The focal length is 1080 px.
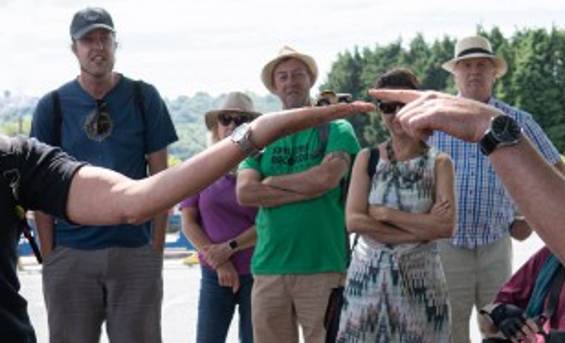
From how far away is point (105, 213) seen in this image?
8.66 ft

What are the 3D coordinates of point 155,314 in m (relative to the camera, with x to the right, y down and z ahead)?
(-0.70, 0.79, 5.93)

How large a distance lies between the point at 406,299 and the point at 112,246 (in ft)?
5.22

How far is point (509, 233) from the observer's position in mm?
6820

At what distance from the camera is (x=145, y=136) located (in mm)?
6083

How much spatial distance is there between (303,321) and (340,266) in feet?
1.29

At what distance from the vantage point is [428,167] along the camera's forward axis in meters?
5.79

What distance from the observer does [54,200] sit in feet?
8.89

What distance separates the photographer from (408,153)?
578 cm

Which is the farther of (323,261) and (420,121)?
(323,261)

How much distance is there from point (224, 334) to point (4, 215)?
4.26 metres

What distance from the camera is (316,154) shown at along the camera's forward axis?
6.38 m

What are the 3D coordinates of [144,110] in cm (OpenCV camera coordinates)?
(-78, -34, 608)

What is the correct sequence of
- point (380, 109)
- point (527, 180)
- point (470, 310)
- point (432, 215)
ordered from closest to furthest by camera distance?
point (527, 180) < point (380, 109) < point (432, 215) < point (470, 310)

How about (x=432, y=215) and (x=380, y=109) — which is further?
(x=432, y=215)

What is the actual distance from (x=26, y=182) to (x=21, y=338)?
39cm

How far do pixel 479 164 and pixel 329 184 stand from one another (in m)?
1.07

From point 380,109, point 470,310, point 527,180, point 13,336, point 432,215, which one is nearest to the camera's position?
point 527,180

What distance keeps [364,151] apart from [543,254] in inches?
56.7

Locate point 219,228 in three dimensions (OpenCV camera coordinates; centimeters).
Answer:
(-40, 36, 690)

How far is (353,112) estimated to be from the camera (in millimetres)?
2731

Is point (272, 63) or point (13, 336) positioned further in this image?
point (272, 63)

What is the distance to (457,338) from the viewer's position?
671 centimetres
